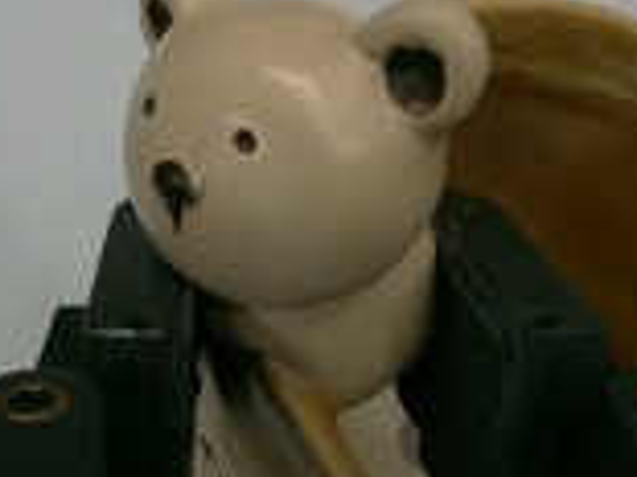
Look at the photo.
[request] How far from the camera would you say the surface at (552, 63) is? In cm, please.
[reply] Around 9.3 centimeters.
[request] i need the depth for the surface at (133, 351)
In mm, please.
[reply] It's 71 millimeters away.
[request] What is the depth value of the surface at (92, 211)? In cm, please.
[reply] Roughly 20.2 centimeters.
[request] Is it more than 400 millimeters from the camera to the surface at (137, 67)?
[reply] no
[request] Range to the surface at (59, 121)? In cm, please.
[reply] I'd say 21.3 centimeters.
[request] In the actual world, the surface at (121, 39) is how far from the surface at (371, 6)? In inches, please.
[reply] I get 2.6 inches.
